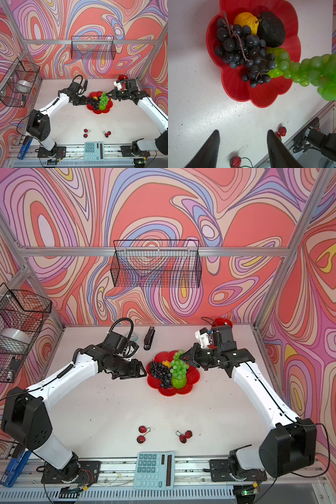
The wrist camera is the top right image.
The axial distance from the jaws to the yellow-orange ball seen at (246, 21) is 5.6 inches.
